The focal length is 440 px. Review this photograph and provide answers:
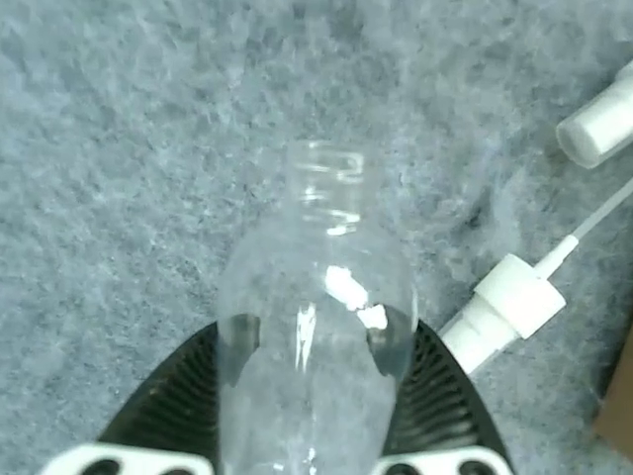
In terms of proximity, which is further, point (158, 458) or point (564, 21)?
point (564, 21)

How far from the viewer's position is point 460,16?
0.142m

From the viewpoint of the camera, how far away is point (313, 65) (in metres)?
0.138

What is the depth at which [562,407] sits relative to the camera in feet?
0.547

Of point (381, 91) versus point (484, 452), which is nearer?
point (484, 452)

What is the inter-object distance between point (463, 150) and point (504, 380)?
8.4 cm

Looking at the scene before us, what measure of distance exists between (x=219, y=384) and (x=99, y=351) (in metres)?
0.066

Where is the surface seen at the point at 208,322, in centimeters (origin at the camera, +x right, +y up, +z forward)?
(-3.9, -2.7, 14.6)

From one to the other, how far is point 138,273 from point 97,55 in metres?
0.066

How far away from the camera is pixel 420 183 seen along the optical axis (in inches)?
5.83

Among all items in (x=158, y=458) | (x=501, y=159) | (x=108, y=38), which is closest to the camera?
(x=158, y=458)

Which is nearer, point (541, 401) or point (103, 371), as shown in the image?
point (103, 371)

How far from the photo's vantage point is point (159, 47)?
5.20 inches

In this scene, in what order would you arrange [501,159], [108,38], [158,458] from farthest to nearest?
[501,159], [108,38], [158,458]

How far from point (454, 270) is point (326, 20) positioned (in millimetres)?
91

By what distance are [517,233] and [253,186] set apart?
0.091m

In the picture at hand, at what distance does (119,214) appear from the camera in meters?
0.138

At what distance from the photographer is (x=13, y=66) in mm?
128

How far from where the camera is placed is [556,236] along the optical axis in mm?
157

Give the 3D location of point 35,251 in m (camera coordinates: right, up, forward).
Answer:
(-0.090, -0.004, 0.137)

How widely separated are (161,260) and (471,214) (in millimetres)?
103

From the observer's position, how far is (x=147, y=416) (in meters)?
0.082

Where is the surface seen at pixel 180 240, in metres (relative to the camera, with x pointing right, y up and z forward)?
(-0.047, -0.001, 0.141)
